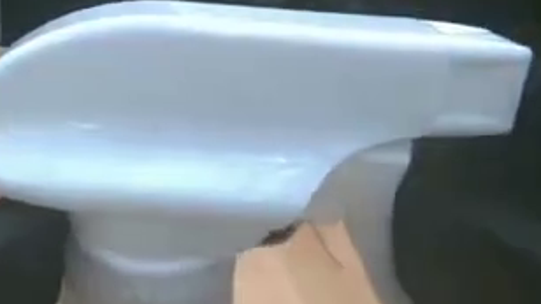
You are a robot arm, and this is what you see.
far object pixel (118, 181) vs pixel (301, 273): pixel (301, 273)
measured depth of pixel (262, 174): 91 millimeters
pixel (83, 227) z-depth: 91 millimeters
pixel (62, 255) distance to camera: 95 millimeters
